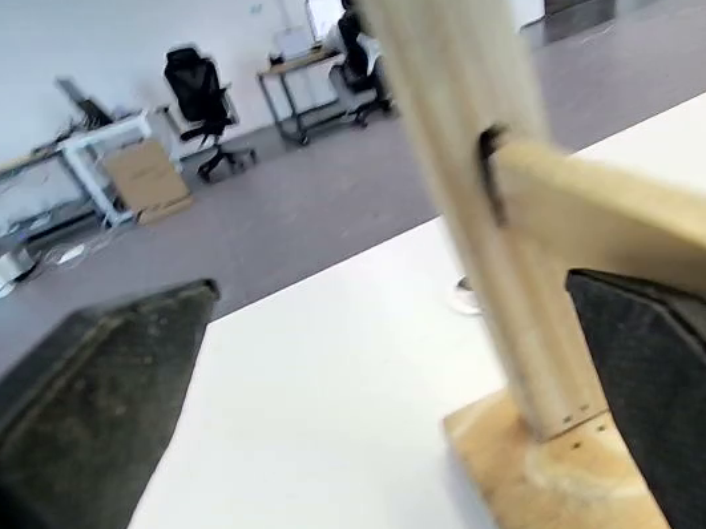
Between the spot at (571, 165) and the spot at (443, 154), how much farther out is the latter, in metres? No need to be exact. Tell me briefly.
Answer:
by 0.03 metres
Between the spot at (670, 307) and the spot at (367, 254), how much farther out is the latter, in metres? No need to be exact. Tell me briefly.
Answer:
by 0.34 metres
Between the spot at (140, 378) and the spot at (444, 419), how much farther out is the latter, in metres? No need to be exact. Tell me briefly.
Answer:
by 0.14 metres
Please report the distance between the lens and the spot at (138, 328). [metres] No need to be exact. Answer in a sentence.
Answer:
I'd say 0.07 metres.
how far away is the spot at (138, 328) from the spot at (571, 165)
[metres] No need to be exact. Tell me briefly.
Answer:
Roughly 0.10 metres in a straight line.
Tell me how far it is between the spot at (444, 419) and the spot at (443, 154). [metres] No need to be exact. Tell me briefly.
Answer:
Around 0.15 metres, point to point.
